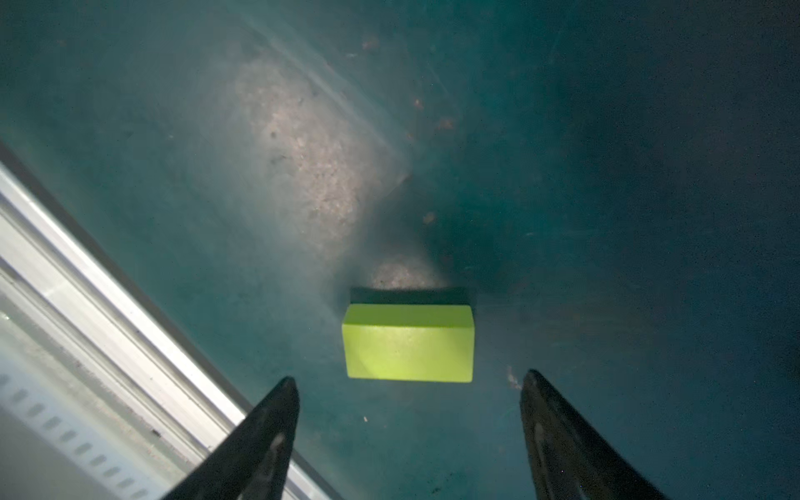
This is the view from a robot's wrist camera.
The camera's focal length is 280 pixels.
the lime green brick z distance from camera (cm): 11
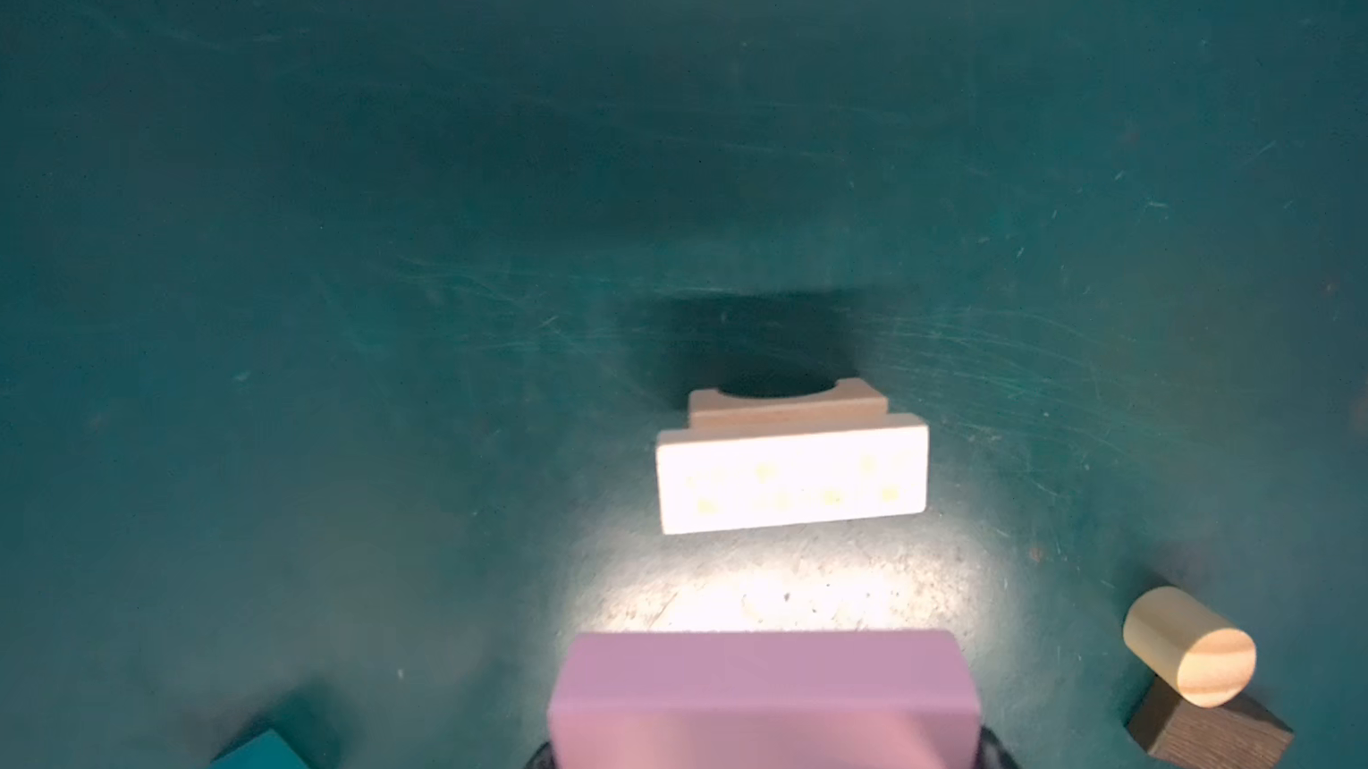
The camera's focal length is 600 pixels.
the pale tan wooden plank z distance from camera (cm): 16
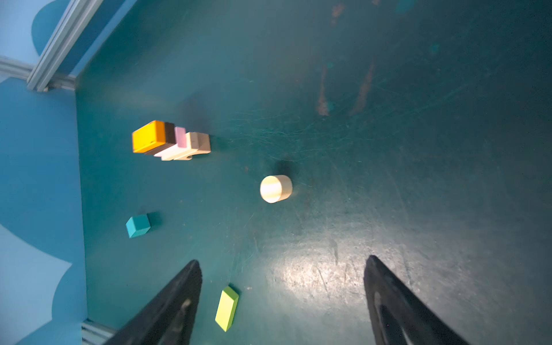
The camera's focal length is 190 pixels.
the tan cylinder z distance from camera (cm): 23
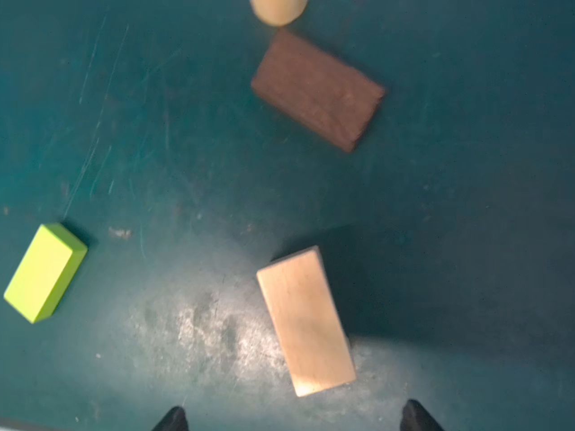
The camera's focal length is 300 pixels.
the dark brown brick z distance from camera (cm): 15
